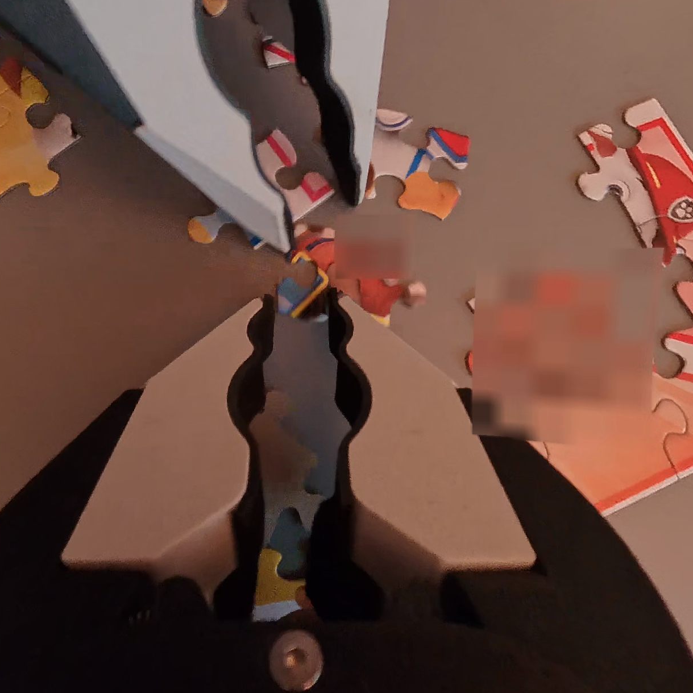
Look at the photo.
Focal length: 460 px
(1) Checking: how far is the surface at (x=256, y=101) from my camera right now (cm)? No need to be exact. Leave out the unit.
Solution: 17
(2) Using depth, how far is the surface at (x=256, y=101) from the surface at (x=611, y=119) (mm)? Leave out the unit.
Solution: 131
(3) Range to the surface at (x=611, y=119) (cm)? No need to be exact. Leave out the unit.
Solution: 18
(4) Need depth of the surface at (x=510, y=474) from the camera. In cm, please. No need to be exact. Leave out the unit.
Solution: 8
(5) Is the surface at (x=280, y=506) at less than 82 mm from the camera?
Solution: No.
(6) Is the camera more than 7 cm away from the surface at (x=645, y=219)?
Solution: Yes.
